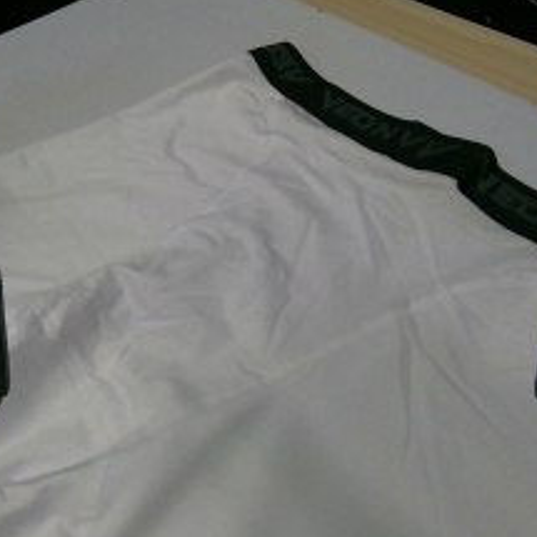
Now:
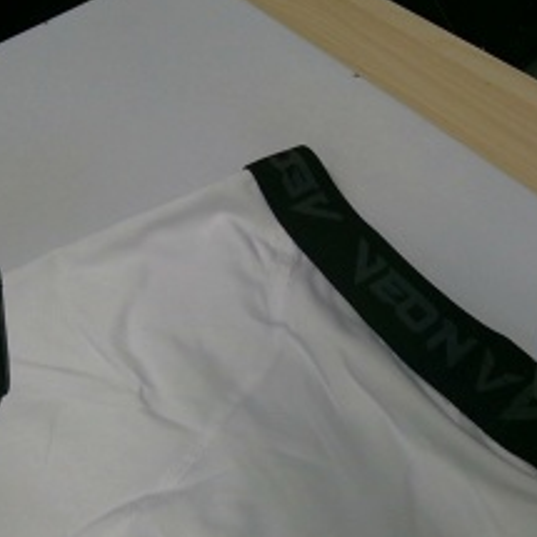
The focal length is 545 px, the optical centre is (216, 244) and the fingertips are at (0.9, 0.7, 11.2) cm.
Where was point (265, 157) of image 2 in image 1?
[260, 47]
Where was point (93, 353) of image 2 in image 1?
[153, 161]
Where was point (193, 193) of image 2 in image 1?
[213, 67]
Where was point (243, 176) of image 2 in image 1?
[245, 56]
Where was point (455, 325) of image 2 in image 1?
[388, 124]
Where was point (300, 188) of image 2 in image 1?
[284, 64]
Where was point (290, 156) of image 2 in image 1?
[277, 46]
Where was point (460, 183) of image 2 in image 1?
[392, 60]
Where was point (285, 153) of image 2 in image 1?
[274, 45]
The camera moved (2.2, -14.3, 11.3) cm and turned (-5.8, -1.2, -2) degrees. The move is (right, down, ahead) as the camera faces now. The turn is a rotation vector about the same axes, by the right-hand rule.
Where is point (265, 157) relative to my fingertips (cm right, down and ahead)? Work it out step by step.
Match in image 1: (260, 47)
Lens distortion: small
Without the rotation = (260, 47) rotated by (5.8, 1.2, 2) degrees = (282, -16)
Parallax in y = -16 − 157 = -173 px
Pixels from centre = -16 − 244 = -260 px
Depth = (focal length × move down − pixels from centre × move ahead) ÷ parallax = (545 × (-14.3) − (-260) × 11.3) ÷ (-173) = (-7793.5 − (-2938)) ÷ (-173) = -4855.5 ÷ (-173) = 28.1 cm
Right of the camera = (x − centre x) × depth ÷ focal length = (265 − 216) × 28.1 ÷ 545 = 2.5 cm
Down from the camera = (y − centre y) × depth ÷ focal length = (157 − 244) × 28.1 ÷ 545 = -4.5 cm
Offset = (right, down, depth) − fingertips = (2.5, -4.5, 28.1) − (0.9, 0.7, 11.2) = (1.6, -5.2, 16.9) cm
Would the fingertips close on that exact spot? no
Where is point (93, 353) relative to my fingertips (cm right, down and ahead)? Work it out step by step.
Match in image 1: (153, 161)
Lens distortion: small
Without the rotation = (153, 161) rotated by (5.8, 1.2, 2) degrees = (167, 102)
Parallax in y = 102 − 353 = -251 px
Pixels from centre = 102 − 244 = -142 px
Depth = (focal length × move down − pixels from centre × move ahead) ÷ parallax = (545 × (-14.3) − (-142) × 11.3) ÷ (-251) = (-7793.5 − (-1604.6)) ÷ (-251) = -6188.9 ÷ (-251) = 24.7 cm
Right of the camera = (x − centre x) × depth ÷ focal length = (93 − 216) × 24.7 ÷ 545 = -5.6 cm
Down from the camera = (y − centre y) × depth ÷ focal length = (353 − 244) × 24.7 ÷ 545 = 4.9 cm
Offset = (right, down, depth) − fingertips = (-5.6, 4.9, 24.7) − (0.9, 0.7, 11.2) = (-6.5, 4.2, 13.5) cm
Would the fingertips close on that exact spot? no
